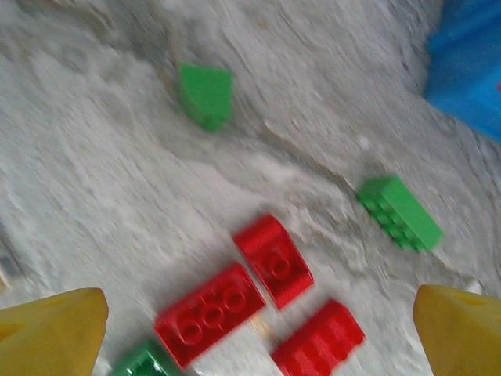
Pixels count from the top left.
Let me know the depth of the green brick. (Unit: metres) No need to be exact. Digits only.
0.22
How long is the green brick in metres? No need to be exact. Digits only.
0.07
